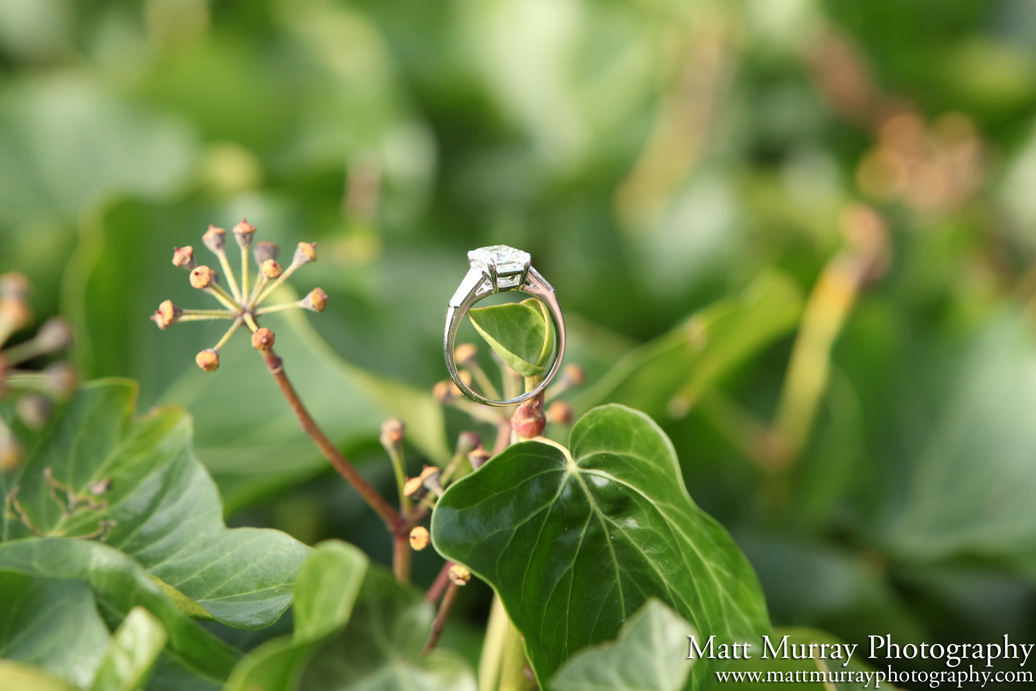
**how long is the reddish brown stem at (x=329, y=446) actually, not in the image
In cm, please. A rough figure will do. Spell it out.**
four centimetres

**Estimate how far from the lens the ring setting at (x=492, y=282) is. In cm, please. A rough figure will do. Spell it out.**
nineteen centimetres

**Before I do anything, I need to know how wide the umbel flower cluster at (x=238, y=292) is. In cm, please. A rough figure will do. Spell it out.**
three centimetres

